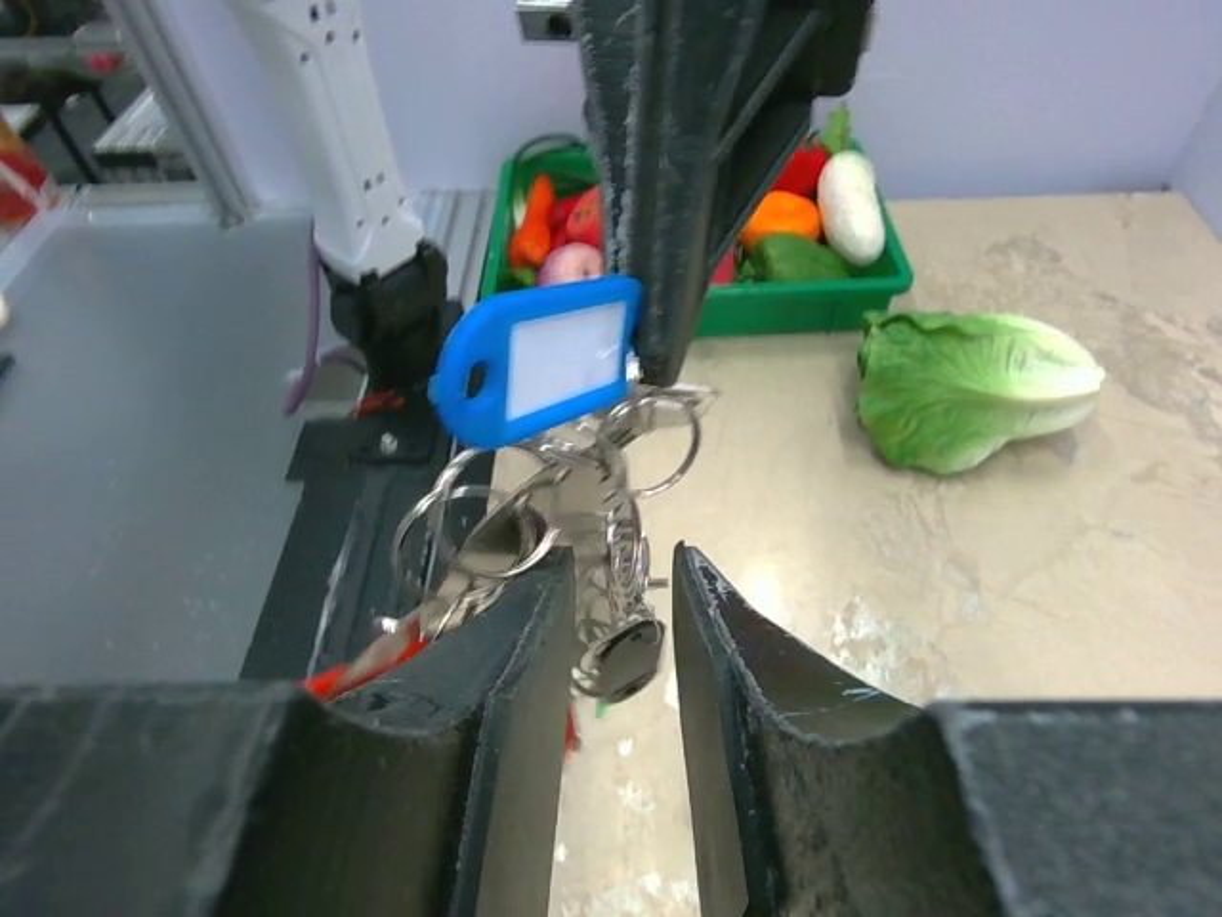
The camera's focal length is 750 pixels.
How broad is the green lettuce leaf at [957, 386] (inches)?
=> approximately 4.3 inches
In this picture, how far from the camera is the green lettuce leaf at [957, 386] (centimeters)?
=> approximately 54.3 centimeters
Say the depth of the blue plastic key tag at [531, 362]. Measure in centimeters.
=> approximately 10.9 centimeters
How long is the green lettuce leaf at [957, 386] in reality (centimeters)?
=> approximately 16.8 centimeters
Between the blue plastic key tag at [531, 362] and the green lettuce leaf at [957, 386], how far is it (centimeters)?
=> approximately 50.5 centimeters
